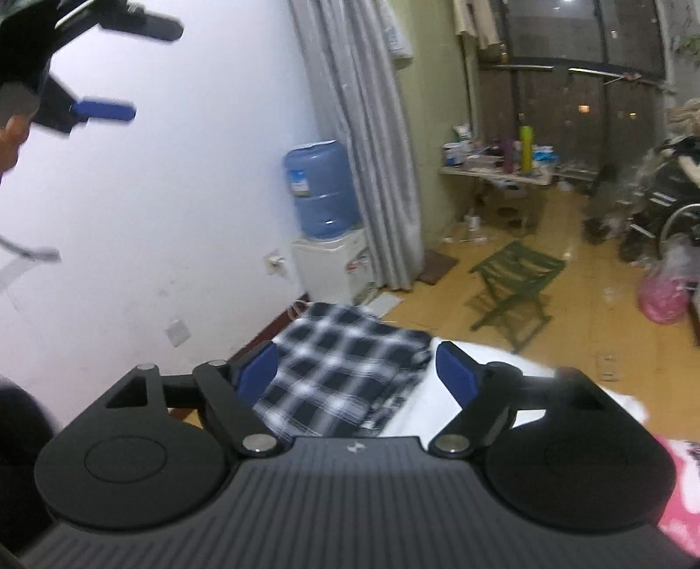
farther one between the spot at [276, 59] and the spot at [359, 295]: the spot at [359, 295]
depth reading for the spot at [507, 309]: 1.33 metres
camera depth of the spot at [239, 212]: 1.32 metres
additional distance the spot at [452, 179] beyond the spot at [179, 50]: 0.99 metres
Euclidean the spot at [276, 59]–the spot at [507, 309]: 1.55 metres
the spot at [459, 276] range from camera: 1.67 metres
